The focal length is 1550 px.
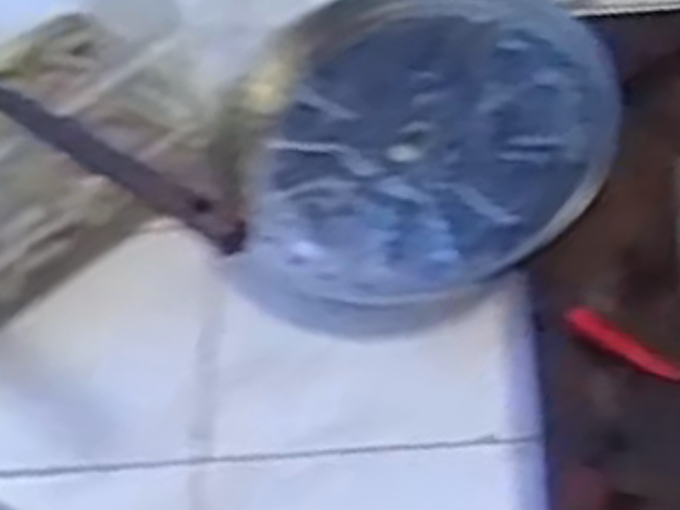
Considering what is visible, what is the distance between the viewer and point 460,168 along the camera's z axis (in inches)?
33.31

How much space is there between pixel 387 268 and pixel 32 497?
0.213 meters

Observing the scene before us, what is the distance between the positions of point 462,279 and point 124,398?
0.184m

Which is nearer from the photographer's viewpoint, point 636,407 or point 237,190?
point 636,407

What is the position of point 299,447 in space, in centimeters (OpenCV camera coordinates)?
(-2.0, 9.6, 78.6)

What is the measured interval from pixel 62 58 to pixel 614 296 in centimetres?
33.9

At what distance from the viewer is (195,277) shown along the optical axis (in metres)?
0.832

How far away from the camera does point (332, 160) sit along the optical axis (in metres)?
0.877

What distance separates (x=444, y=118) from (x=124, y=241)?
0.189 meters

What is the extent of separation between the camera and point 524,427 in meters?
0.769

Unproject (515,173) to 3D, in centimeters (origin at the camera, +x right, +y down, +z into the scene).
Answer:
(9.5, -4.4, 83.6)

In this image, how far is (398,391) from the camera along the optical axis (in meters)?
0.790

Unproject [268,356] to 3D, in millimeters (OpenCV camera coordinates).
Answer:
(-37, 52, 807)

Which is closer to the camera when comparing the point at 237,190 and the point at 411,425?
the point at 411,425

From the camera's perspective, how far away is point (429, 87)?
0.891 m

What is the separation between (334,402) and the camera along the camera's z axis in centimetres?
79.3

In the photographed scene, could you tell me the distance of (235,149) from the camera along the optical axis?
875mm

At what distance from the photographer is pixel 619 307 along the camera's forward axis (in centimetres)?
76.6

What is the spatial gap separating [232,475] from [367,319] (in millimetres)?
107

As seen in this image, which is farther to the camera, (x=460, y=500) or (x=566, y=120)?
(x=566, y=120)

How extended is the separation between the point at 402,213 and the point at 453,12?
5.58 inches
